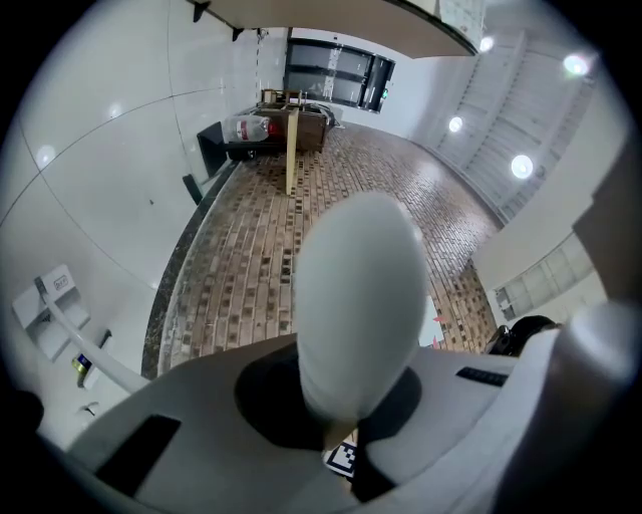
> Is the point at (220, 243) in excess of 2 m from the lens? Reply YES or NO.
NO.
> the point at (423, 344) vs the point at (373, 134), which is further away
The point at (373, 134).
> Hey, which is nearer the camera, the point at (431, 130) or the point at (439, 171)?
The point at (439, 171).
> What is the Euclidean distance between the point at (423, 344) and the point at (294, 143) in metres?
1.75 m.
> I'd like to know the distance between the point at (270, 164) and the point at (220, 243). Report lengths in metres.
1.11 m.
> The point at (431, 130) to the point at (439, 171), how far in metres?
3.06 m.
